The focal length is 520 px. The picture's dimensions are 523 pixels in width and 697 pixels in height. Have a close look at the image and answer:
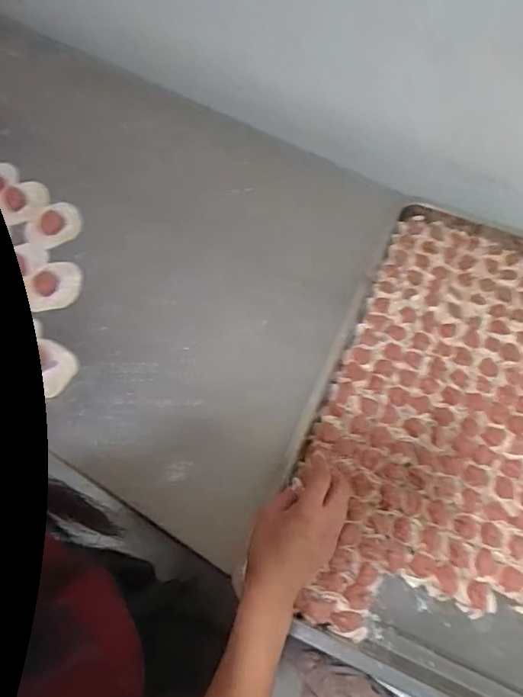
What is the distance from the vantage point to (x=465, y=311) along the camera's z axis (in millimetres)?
690

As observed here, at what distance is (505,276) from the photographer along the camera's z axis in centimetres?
71.0

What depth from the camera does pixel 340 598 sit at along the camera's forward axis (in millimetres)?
530

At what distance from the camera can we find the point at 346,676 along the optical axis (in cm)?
116.6

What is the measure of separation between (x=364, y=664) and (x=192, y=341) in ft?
1.389

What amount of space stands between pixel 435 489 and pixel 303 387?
0.631ft

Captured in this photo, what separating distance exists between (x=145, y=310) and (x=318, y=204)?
299 millimetres

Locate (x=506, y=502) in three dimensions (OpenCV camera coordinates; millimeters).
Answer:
(271, 171, 576)

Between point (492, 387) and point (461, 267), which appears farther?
point (461, 267)

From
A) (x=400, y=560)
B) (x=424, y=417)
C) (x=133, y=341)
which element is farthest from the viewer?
(x=133, y=341)

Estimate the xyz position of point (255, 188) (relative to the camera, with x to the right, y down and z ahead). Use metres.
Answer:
(-0.009, -0.253, 0.824)

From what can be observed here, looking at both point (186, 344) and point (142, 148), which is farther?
point (142, 148)

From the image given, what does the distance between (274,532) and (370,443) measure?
0.661 ft

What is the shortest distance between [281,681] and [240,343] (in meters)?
0.908

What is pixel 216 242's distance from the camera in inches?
30.72

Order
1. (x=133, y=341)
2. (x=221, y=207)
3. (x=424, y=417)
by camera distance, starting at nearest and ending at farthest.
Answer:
(x=424, y=417) < (x=133, y=341) < (x=221, y=207)

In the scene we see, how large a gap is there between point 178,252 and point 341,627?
21.01 inches

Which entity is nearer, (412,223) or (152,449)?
(152,449)

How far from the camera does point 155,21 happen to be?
1.288m

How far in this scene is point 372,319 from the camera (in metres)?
0.687

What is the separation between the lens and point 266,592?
43.7 cm

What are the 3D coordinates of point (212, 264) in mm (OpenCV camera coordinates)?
(-72, -122, 762)

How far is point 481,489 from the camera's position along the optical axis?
58.2cm
